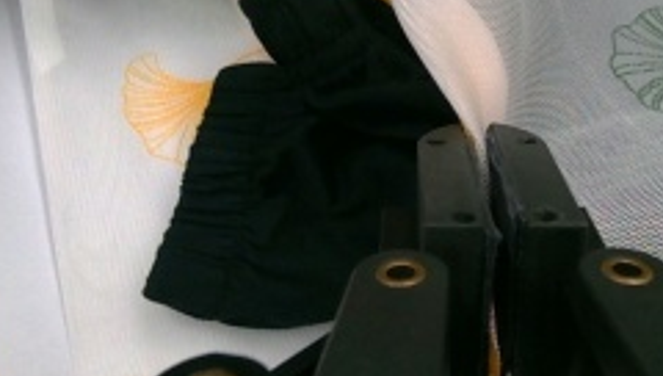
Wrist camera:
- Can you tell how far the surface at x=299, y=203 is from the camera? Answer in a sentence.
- The surface at x=299, y=203 lies at roughly 18.9 centimeters from the camera.
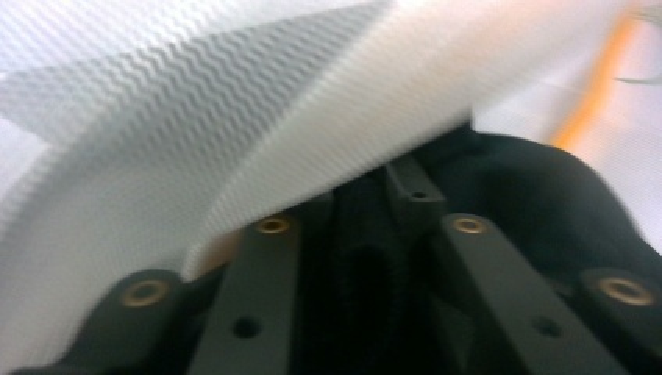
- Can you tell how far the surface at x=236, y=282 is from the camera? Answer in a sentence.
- The surface at x=236, y=282 lies at roughly 6.2 centimeters from the camera.
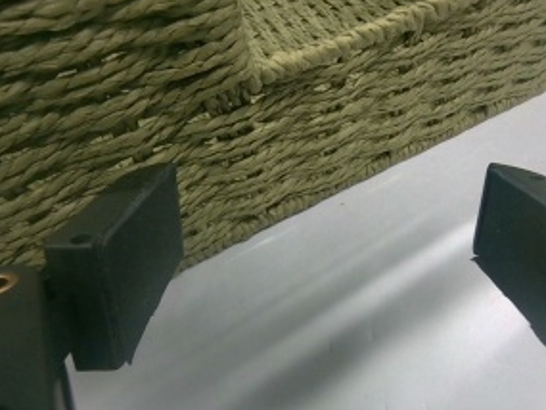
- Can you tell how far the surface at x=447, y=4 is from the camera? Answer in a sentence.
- The surface at x=447, y=4 lies at roughly 11.5 centimeters from the camera.
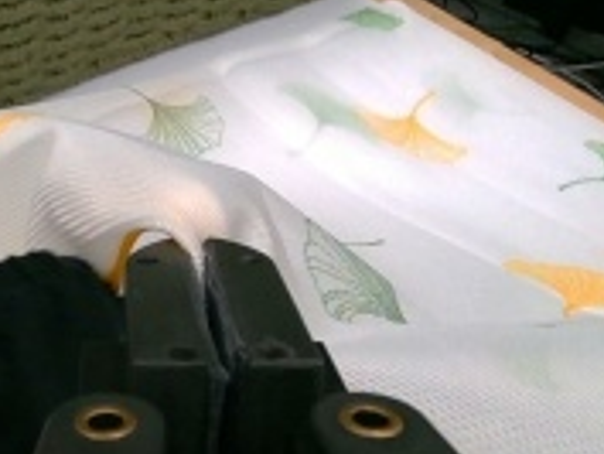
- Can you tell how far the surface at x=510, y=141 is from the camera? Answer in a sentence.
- The surface at x=510, y=141 lies at roughly 40.7 centimeters from the camera.
